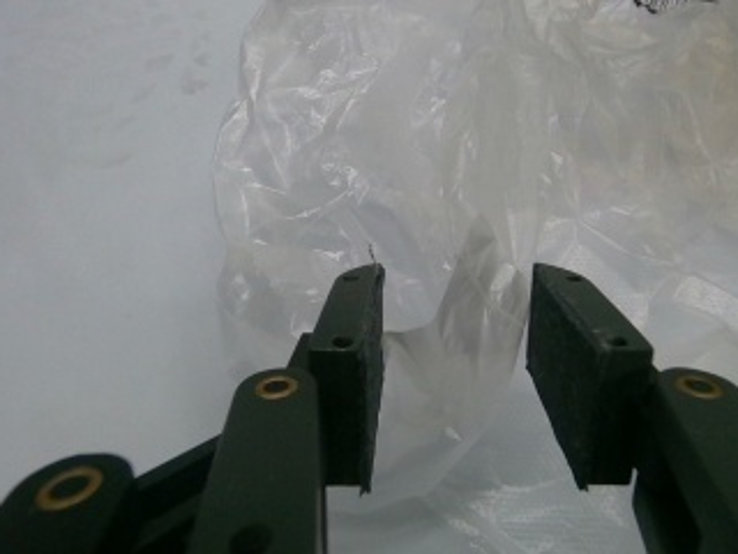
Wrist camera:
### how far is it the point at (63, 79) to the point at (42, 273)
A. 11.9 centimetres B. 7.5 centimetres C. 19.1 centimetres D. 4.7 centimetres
A.

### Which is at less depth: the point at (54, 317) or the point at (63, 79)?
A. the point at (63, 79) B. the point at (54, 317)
B.

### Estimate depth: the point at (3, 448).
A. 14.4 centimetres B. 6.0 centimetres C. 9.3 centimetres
A.

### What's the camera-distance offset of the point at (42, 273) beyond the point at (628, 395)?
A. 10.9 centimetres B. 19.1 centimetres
A.

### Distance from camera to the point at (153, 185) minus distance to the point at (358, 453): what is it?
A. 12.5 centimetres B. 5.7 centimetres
A.

